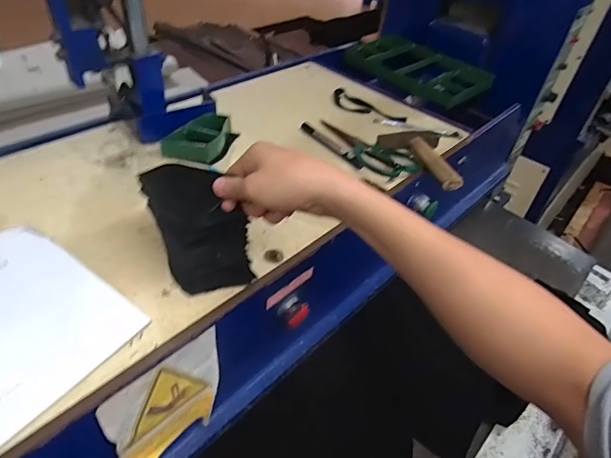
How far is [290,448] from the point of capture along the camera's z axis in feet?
2.232

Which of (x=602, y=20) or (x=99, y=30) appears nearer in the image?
(x=99, y=30)

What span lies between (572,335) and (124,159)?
59.7 cm

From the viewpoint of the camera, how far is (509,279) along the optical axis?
13.55 inches

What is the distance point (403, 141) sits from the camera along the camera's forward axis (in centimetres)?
72.4

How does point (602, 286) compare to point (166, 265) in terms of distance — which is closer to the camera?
point (166, 265)

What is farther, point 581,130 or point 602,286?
point 581,130

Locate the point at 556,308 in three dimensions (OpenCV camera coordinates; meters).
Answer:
(0.198, 0.063, 0.335)

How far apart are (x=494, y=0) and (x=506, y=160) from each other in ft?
1.248

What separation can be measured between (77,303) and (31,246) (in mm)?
98

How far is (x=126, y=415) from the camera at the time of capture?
403 mm

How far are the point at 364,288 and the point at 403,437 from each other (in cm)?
24.0

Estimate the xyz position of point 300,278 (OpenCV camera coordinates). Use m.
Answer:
(-0.006, 0.063, 0.539)

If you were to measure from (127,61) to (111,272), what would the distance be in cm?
29.9

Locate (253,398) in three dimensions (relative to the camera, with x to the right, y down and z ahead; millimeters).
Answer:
(-71, 232, 581)

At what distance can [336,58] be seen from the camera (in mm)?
988

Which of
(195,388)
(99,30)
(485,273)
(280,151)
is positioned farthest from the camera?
(99,30)

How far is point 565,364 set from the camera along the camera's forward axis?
0.315 metres

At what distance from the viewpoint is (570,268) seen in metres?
0.991

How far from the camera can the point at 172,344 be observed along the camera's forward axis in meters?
0.407

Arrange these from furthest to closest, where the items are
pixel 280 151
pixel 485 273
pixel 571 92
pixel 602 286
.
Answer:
pixel 571 92 → pixel 602 286 → pixel 280 151 → pixel 485 273

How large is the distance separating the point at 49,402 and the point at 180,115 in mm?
462

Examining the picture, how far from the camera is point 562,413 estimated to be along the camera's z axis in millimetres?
325
